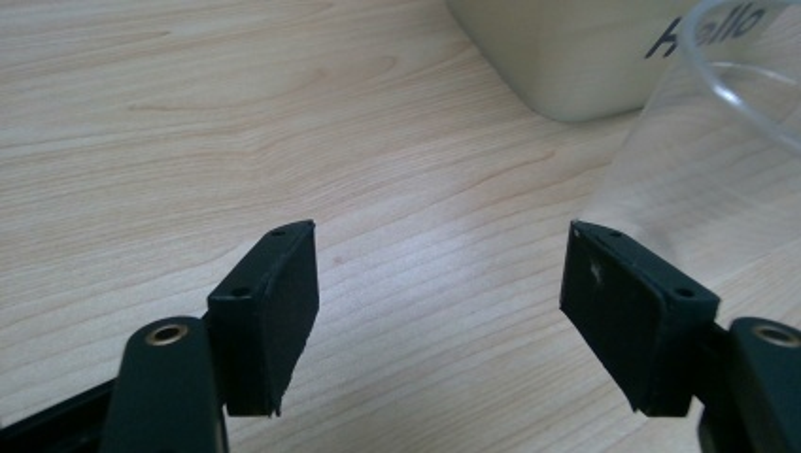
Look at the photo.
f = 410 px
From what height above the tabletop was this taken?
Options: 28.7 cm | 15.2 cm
15.2 cm
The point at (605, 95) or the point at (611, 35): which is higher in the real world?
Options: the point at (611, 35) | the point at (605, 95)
the point at (611, 35)
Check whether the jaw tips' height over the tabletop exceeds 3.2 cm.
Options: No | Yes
Yes
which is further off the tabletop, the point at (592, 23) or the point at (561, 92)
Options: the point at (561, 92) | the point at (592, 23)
the point at (592, 23)
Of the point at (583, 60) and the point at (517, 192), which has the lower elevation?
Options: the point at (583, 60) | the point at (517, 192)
the point at (517, 192)
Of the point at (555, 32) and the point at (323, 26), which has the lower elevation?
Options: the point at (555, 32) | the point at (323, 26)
the point at (323, 26)
